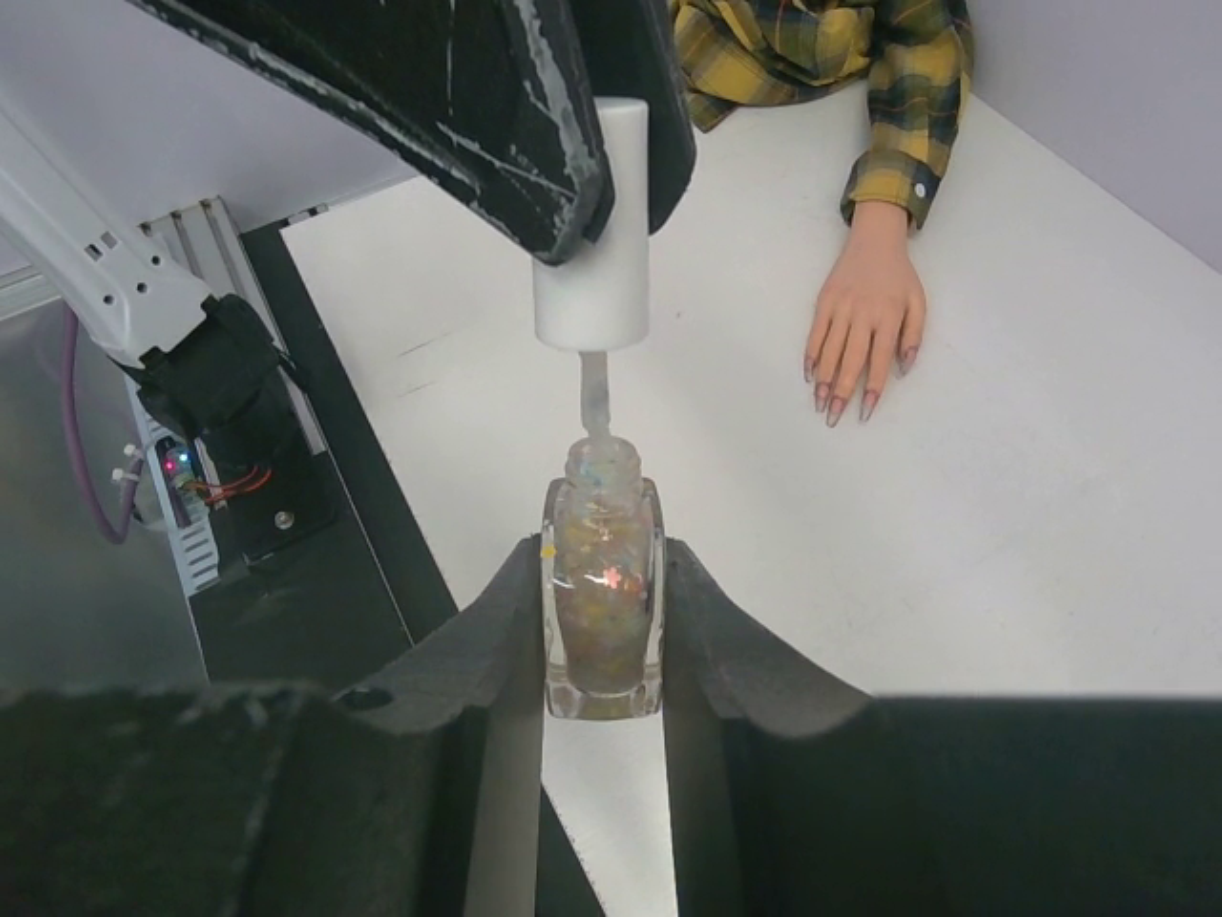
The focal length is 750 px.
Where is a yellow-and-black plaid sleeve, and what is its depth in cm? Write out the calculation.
Location: (923, 37)
Edges: (869, 103), (959, 120)
Size in pixels = √((959 - 869)² + (120 - 103)²) = 92 px
Physical size ≈ 8.7 cm
Depth = focal length × physical size / size in pixels = 750 × 8.7 / 92 = 70.9 cm
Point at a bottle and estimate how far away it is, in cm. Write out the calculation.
Location: (604, 543)
Edges: (603, 436), (603, 719)
Size in pixels = 719 - 436 = 283 px
Physical size ≈ 4.8 cm
Depth = focal length × physical size / size in pixels = 750 × 4.8 / 283 = 12.7 cm
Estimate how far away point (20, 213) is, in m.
0.37
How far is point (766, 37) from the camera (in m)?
0.72
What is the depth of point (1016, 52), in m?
0.72
